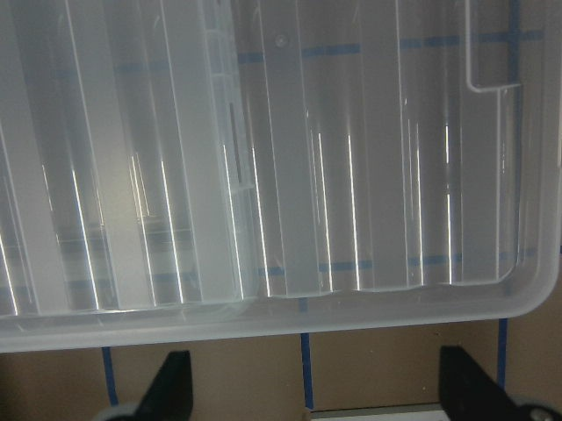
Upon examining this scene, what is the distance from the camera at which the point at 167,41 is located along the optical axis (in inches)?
10.43

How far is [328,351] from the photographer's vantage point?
1.640 feet

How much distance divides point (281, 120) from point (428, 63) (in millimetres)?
99

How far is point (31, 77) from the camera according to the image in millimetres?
276

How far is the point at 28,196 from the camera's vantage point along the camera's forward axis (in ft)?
0.960

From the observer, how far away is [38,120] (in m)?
0.282

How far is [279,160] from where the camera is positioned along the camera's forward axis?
276mm

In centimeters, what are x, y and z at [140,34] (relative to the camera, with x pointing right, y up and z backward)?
(-9.3, 11.5, -26.5)

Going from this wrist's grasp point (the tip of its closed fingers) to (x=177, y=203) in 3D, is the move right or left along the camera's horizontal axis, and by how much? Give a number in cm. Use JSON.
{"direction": "left", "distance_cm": 8.5}

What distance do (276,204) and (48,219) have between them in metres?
0.165

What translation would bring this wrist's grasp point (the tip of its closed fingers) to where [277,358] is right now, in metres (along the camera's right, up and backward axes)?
(-0.019, -0.124, -0.342)

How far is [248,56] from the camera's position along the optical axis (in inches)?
10.44

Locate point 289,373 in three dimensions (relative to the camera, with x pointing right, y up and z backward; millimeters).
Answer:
(8, -202, -507)

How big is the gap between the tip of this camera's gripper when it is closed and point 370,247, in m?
0.135

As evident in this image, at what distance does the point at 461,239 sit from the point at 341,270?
84 millimetres

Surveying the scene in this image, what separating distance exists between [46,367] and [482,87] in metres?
0.567

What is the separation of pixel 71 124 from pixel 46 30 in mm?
62

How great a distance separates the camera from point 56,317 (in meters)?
0.304

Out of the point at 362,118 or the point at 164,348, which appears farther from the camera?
the point at 164,348

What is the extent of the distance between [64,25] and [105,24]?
0.028 meters

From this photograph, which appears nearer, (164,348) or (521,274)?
(521,274)

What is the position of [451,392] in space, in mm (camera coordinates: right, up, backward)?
(56, -60, -135)

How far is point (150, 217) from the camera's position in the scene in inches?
11.39

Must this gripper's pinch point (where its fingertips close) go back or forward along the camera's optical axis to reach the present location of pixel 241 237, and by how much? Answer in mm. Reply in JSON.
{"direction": "forward", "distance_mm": 128}
